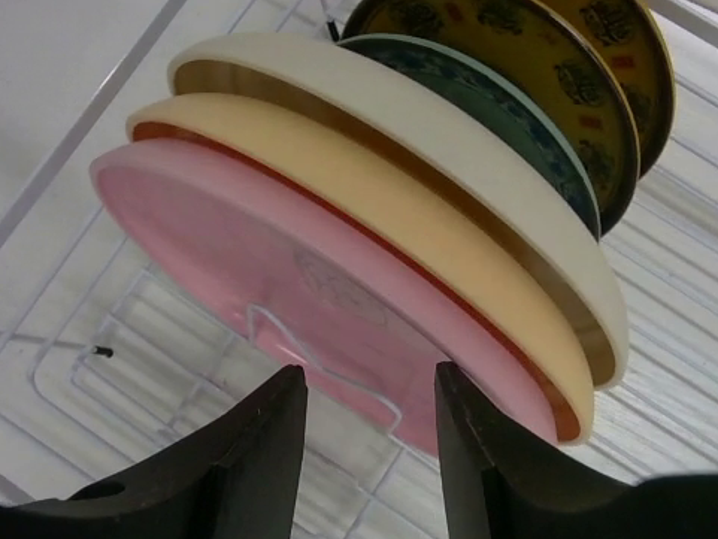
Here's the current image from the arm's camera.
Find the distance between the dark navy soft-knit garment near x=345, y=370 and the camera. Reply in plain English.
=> The camera can't see the dark navy soft-knit garment from here.
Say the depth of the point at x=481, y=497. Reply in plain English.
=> Along the camera's viewing axis, the point at x=481, y=497 is 7.2 cm out.
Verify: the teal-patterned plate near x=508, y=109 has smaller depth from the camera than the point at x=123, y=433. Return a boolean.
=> true
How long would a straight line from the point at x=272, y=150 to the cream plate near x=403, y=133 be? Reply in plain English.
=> The real-world distance between the point at x=272, y=150 and the cream plate near x=403, y=133 is approximately 3.2 cm.
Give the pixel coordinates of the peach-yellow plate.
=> x=403, y=256
